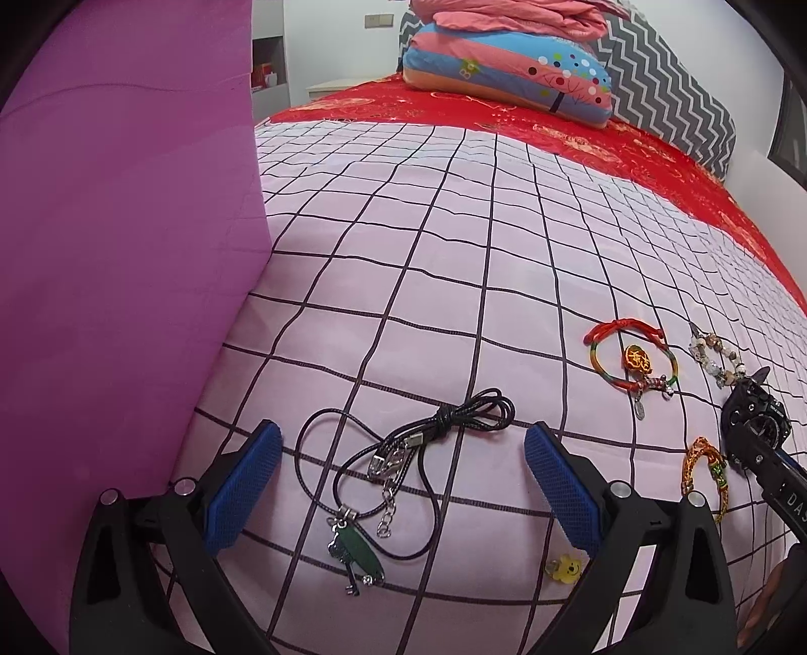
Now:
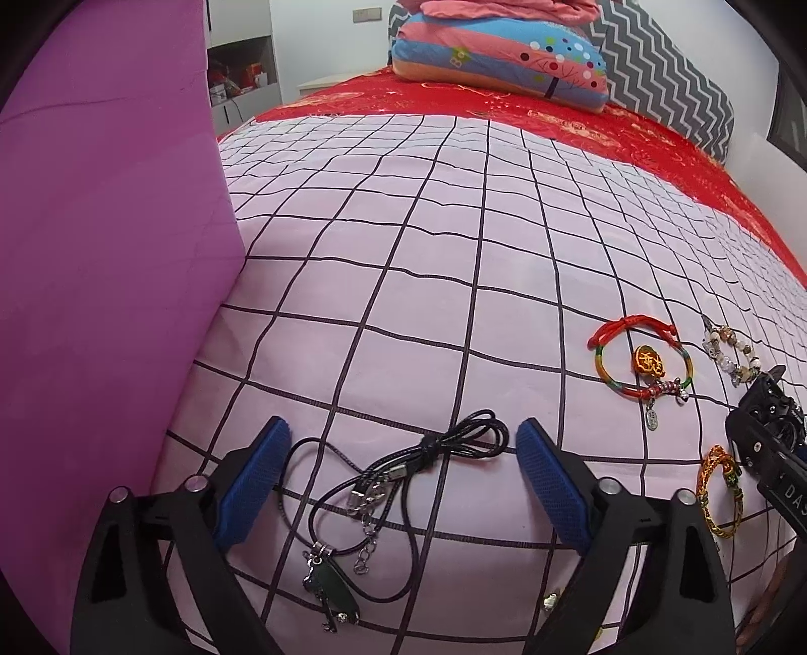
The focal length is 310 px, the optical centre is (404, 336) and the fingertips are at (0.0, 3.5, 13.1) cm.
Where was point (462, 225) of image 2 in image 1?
[472, 234]
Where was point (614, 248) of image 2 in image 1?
[609, 260]
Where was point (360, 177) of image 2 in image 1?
[377, 184]
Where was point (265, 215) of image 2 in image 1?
[288, 214]
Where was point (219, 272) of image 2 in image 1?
[247, 263]
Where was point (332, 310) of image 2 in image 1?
[357, 303]
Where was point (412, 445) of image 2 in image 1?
[429, 416]
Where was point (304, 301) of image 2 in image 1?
[330, 293]
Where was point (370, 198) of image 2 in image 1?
[388, 204]
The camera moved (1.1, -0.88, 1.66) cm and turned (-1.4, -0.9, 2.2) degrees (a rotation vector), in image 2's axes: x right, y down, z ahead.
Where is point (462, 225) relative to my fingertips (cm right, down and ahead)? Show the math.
In image 1: (472, 234)
Lens distortion: small
Corrected for the turn = (472, 234) rotated by (1.4, 0.9, -2.2) degrees = (474, 222)
Disparity in x = 474 - 462 = 12 px
Pixels from centre = 474 - 404 = 70 px
Depth = (focal length * move right - pixels from centre * move ahead) / disparity = (310 * 1.1 - 70 * 1.66) / 12 = (341 - 116.2) / 12 = 224.8 / 12 = 18.7 cm
Right of the camera ~ 3.7 cm
Down from the camera ~ -7.1 cm
From the fingertips = (right, down, depth) - fingertips = (3.7, -7.1, 18.7) - (0.0, 3.5, 13.1) = (3.7, -10.6, 5.6) cm
If I closed now, would that point be between the fingertips? no
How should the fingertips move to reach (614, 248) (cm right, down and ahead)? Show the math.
In image 1: (609, 260)
Lens distortion: too large to triangulate
Depth ~ 18.4 cm
Right of the camera ~ 15.5 cm
Down from the camera ~ -6.5 cm
From the fingertips = (right, down, depth) - fingertips = (15.5, -6.5, 18.4) - (0.0, 3.5, 13.1) = (15.5, -10.0, 5.3) cm
If I closed now, would that point be between the fingertips? no
